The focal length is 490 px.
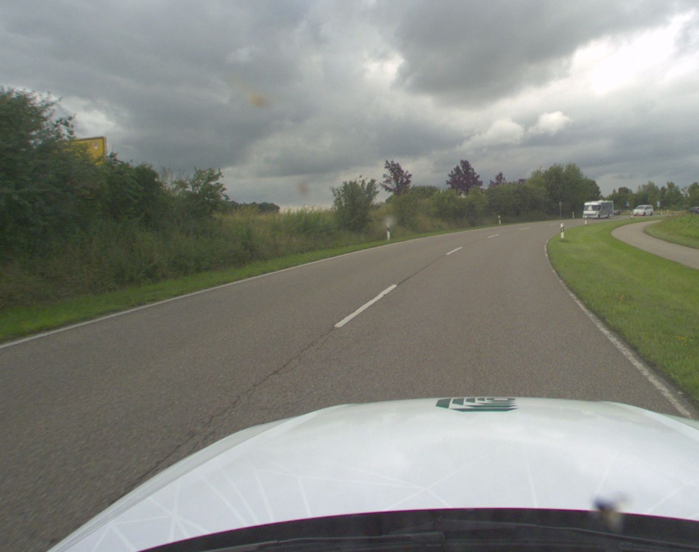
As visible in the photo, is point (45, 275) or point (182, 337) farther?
point (45, 275)

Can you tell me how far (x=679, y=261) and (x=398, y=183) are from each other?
38141 millimetres

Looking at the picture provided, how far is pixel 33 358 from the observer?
6.32 metres

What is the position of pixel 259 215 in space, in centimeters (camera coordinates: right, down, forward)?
(-374, -276, 2316)

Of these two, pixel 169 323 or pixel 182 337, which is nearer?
pixel 182 337

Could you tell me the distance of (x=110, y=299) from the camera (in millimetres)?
10161

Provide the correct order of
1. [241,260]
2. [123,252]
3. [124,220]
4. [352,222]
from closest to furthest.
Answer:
[123,252] < [124,220] < [241,260] < [352,222]

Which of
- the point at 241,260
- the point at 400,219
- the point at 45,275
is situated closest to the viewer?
the point at 45,275

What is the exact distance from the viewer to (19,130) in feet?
32.4

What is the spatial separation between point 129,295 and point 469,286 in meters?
6.57

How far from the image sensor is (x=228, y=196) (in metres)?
18.0

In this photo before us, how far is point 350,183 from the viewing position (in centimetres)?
2996

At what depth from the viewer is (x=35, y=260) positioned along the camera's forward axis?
11.3m

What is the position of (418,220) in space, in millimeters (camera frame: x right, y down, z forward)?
(5447, -4152, 36844)

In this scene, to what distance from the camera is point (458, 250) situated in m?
19.7

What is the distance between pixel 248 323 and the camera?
24.5 feet

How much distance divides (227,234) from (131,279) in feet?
16.3

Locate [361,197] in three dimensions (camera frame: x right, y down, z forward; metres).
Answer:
(0.85, -4.53, 28.77)

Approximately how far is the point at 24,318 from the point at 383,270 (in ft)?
24.3

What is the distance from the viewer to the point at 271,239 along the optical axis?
19.5 m

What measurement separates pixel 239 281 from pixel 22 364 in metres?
6.18

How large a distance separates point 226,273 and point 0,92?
5.94 meters

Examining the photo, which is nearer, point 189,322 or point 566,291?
point 189,322
